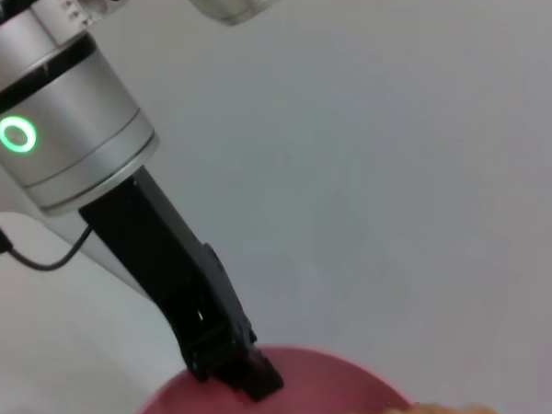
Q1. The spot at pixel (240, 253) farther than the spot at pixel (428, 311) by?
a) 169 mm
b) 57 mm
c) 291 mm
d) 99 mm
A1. d

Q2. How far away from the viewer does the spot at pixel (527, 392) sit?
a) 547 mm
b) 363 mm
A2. b

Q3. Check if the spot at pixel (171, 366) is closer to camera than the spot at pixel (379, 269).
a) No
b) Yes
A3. a

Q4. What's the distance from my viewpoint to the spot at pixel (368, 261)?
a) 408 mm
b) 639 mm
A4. a

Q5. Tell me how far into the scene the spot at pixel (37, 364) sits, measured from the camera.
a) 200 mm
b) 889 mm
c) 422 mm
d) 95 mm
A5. c

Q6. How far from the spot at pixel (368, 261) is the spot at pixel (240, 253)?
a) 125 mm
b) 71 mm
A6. a

